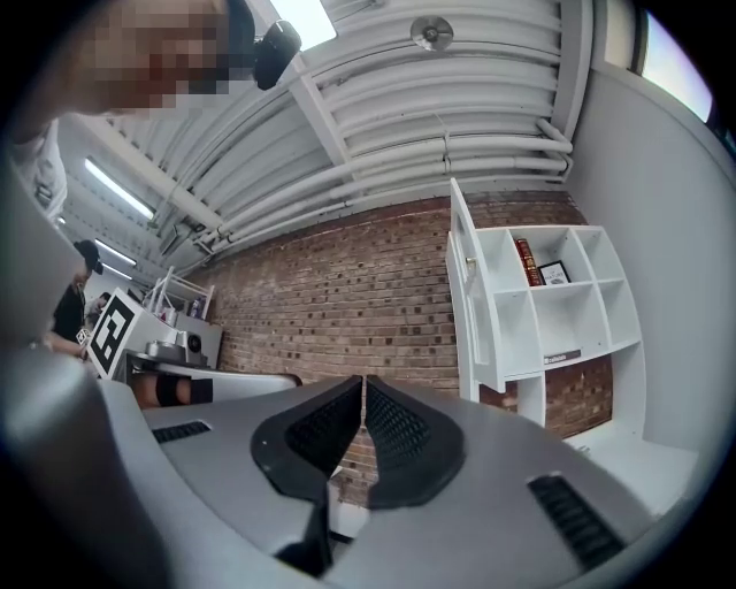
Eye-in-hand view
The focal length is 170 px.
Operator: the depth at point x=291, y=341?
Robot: 1211 millimetres.
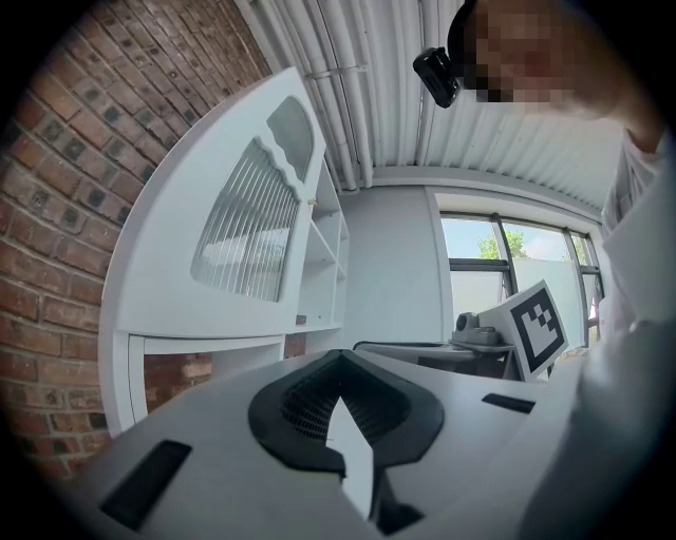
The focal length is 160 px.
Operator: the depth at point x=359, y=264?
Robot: 1346 millimetres.
